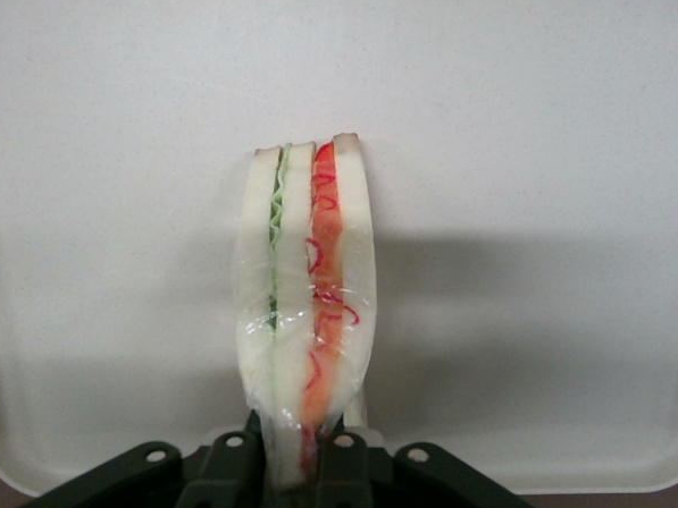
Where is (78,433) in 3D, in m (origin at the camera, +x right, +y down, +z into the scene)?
(-0.139, 0.096, 0.230)

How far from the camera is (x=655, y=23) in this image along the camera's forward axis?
0.194 meters

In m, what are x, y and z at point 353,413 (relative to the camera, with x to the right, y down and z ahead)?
(0.005, 0.049, 0.134)

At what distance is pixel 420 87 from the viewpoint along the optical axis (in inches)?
7.76

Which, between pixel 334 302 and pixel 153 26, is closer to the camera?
pixel 334 302

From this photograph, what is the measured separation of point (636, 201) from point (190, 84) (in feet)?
0.700

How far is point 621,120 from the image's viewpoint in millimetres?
202

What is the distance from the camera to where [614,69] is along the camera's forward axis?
0.197 meters

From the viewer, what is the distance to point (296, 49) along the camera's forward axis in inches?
7.57

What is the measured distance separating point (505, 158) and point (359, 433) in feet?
0.470

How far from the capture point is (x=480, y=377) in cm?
22.8

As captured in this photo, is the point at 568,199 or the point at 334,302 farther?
the point at 568,199

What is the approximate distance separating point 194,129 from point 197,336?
3.93 inches

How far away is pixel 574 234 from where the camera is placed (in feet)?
0.699

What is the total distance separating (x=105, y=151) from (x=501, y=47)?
18.2 centimetres

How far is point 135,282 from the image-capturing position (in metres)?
0.213

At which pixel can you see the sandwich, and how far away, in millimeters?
(304, 318), 144 millimeters

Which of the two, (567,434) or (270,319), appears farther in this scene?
(567,434)
